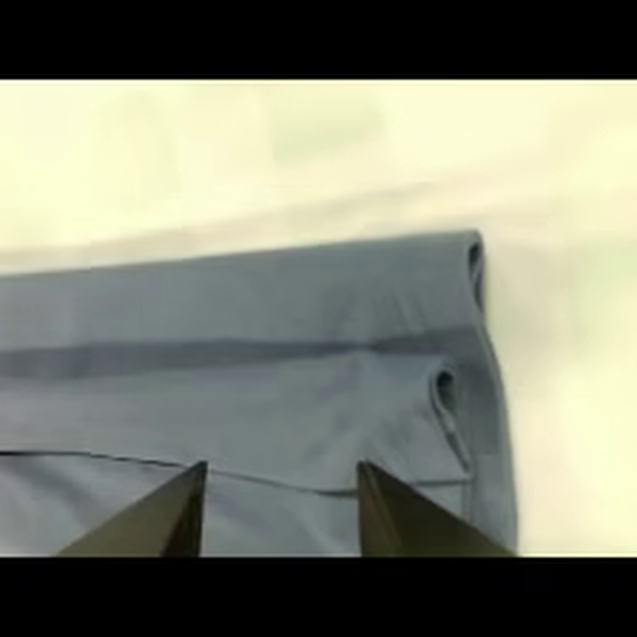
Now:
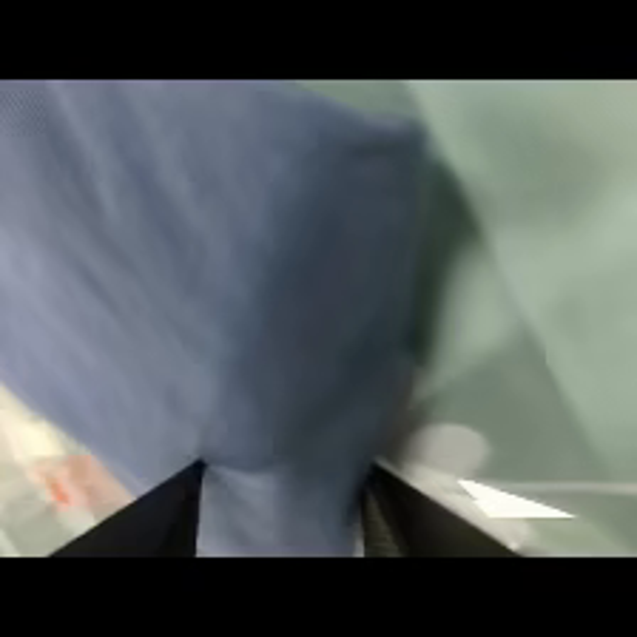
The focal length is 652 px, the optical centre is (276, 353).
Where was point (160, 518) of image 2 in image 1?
on the gripper
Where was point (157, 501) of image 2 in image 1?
on the gripper
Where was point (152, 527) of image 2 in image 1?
on the gripper
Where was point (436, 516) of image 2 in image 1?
on the gripper
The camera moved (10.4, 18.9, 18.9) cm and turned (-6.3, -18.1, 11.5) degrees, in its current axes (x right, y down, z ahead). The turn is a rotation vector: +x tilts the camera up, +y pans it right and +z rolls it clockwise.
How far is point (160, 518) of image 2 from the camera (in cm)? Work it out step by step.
Same point in image 1: it moves with the camera, so can't triangulate
Estimated depth ≈ 15.0 cm
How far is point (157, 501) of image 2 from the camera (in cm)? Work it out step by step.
Same point in image 1: it moves with the camera, so can't triangulate
Estimated depth ≈ 15.9 cm
